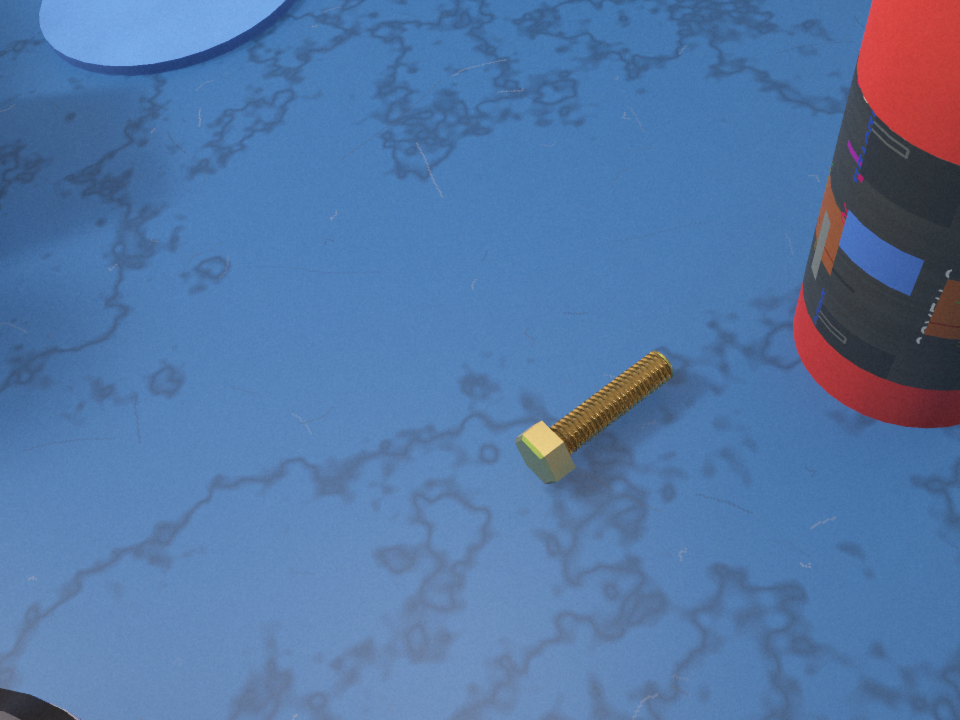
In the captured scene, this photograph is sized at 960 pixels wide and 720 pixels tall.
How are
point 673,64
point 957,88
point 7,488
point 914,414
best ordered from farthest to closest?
point 673,64 → point 7,488 → point 914,414 → point 957,88

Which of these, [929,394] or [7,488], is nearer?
[929,394]

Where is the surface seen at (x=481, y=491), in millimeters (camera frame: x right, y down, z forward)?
(0, 29, 203)

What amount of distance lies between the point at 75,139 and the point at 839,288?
240 millimetres

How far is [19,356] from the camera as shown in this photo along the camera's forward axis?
24.4cm

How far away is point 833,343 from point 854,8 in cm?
14.6

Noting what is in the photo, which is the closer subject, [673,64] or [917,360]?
[917,360]

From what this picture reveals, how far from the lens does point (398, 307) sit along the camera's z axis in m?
0.237

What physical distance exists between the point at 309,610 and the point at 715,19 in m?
0.220

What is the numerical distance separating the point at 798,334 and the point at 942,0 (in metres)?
0.091

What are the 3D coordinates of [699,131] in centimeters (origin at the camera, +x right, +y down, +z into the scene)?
(6.3, -6.6, 26.1)

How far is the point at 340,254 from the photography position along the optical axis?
0.251 m

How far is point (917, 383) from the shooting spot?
0.186 m

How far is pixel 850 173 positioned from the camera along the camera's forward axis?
0.543 ft

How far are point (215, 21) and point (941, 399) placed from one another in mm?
262

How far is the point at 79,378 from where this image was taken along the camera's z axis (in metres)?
0.236

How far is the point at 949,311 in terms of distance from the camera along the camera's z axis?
0.547ft

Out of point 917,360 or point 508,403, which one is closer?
point 917,360

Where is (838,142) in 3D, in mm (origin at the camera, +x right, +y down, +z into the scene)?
(68, -41, 172)

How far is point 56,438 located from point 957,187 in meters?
0.204

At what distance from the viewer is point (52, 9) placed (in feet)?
1.104

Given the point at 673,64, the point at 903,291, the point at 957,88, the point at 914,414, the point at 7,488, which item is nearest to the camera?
the point at 957,88

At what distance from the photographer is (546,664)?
0.586ft
